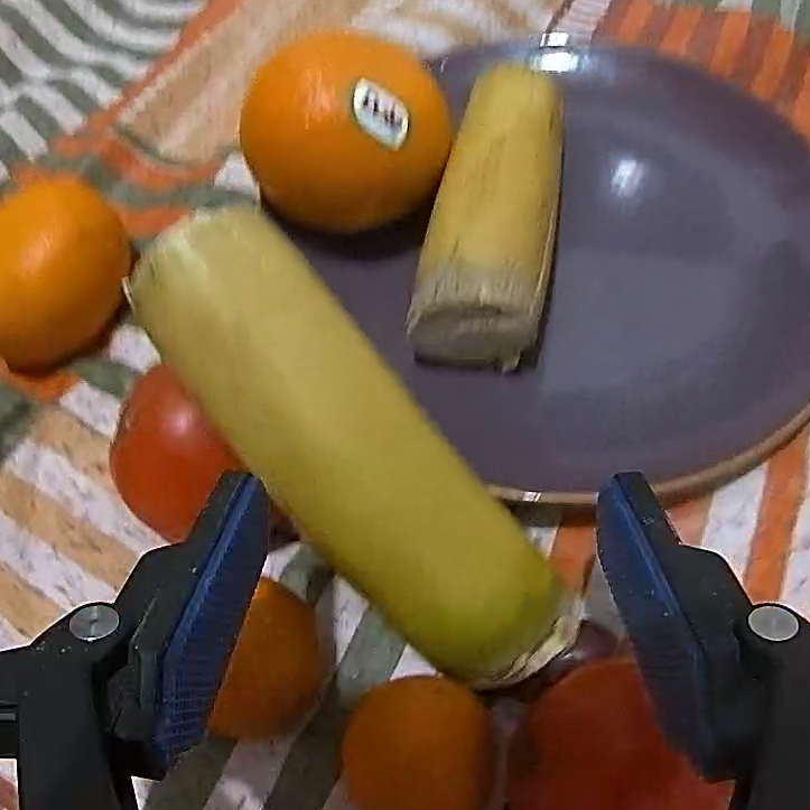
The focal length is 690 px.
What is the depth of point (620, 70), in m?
0.250
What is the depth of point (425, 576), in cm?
12.6
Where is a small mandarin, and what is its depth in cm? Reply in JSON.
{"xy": [417, 753], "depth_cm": 11.0}
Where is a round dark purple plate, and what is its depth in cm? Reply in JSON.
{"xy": [717, 295], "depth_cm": 19.3}
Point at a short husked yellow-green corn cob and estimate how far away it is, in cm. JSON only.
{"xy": [490, 219], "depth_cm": 18.2}
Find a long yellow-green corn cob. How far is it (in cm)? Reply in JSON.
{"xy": [335, 428], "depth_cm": 12.5}
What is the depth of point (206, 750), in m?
0.128
